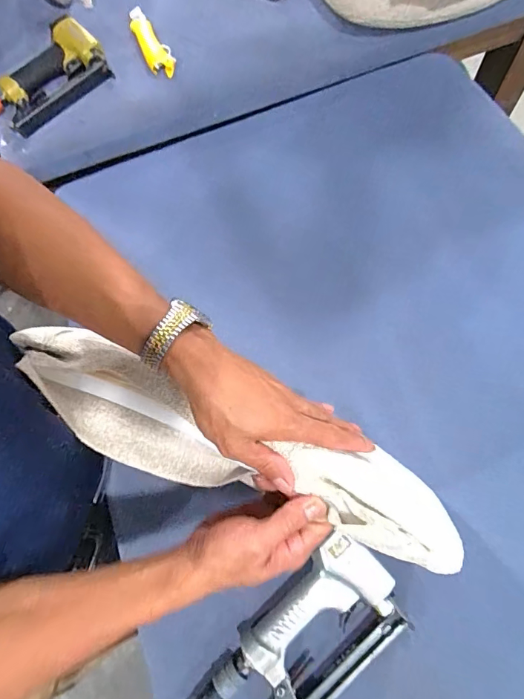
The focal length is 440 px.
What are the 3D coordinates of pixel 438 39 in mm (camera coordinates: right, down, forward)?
(304, -533, 759)

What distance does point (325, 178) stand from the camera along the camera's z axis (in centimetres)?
66.9

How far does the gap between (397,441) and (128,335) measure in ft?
1.167

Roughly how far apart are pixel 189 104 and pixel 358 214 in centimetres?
35.5

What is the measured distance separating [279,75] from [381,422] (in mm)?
593

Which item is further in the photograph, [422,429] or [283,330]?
[283,330]

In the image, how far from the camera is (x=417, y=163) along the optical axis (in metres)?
0.670

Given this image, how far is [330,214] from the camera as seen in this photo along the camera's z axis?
651mm

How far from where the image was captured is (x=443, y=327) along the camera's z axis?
0.582 metres

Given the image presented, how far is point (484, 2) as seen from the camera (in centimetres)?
70.0

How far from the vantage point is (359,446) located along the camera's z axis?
375 mm

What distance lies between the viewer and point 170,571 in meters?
0.341

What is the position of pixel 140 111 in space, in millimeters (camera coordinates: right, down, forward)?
(-203, -399, 735)

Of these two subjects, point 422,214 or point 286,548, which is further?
point 422,214

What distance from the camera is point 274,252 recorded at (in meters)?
0.652

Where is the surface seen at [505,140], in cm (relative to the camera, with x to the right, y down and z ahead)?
(37.7, -32.3, 68.3)

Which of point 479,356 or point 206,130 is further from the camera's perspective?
point 206,130

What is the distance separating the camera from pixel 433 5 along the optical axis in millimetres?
687

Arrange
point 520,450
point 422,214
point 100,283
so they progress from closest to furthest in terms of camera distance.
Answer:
point 100,283, point 520,450, point 422,214

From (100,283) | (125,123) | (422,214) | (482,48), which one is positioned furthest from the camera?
(482,48)

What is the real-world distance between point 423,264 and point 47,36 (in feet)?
2.669

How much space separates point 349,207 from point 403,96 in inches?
9.70

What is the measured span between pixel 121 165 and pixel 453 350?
59.7 centimetres
